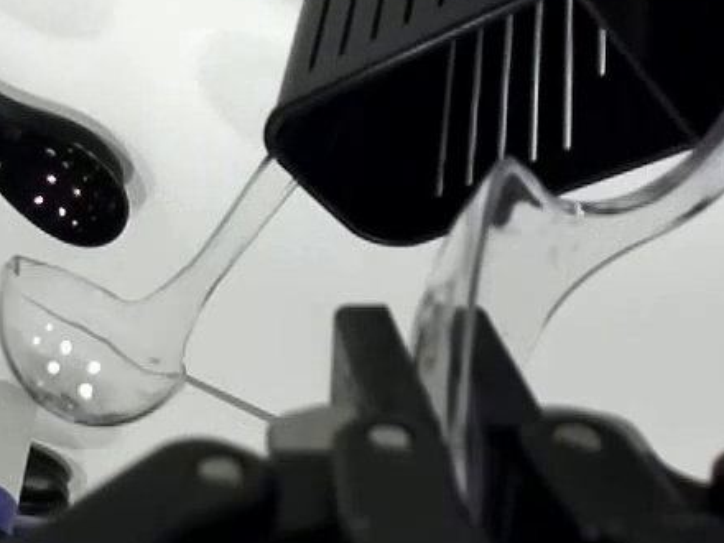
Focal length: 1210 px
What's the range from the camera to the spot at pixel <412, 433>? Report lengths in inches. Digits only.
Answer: 5.1
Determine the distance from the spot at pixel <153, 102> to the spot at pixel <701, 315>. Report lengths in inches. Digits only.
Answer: 10.3
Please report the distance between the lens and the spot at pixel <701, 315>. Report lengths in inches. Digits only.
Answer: 22.2
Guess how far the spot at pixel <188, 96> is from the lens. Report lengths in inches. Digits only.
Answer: 18.8
